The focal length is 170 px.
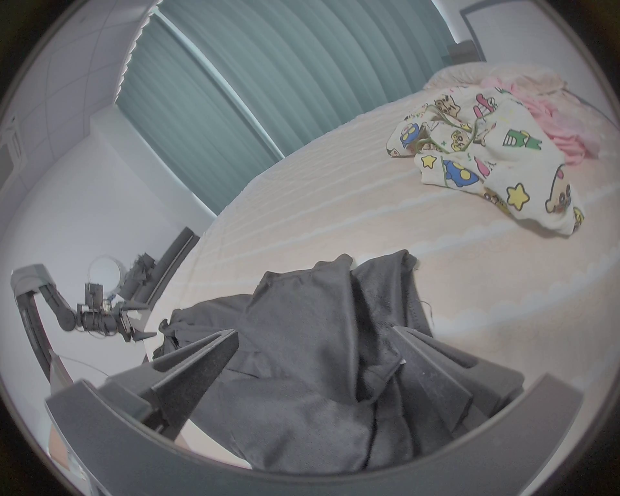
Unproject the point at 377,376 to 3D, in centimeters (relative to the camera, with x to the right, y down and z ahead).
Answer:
(4.8, 9.2, 9.7)

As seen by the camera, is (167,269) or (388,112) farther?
(167,269)

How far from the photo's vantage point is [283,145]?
57.76 inches

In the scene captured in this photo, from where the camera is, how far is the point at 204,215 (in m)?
2.287

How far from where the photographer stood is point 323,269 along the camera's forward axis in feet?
0.623

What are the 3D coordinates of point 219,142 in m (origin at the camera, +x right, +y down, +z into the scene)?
(-0.999, -1.165, 1.524)

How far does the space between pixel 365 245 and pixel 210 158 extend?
223.1 cm

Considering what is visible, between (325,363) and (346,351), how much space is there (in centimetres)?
1.9

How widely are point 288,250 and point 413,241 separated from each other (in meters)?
0.196

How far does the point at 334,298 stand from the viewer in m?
0.154

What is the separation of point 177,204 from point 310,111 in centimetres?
214.5

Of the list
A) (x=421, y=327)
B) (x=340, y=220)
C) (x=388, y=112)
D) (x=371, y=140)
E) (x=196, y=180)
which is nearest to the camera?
(x=421, y=327)

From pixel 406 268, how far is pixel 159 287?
92.96 inches

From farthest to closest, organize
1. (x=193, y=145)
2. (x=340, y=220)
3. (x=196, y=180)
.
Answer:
(x=196, y=180)
(x=193, y=145)
(x=340, y=220)

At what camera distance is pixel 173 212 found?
1.954 m

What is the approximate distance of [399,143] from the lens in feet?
0.820

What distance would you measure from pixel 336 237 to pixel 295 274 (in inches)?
3.09

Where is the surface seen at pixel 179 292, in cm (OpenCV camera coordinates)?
(-52.7, 18.0, 55.9)

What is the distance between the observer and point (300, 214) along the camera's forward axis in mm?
355

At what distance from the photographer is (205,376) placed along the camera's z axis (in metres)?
0.056

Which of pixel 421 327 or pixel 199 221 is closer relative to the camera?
pixel 421 327

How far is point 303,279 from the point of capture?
0.197m
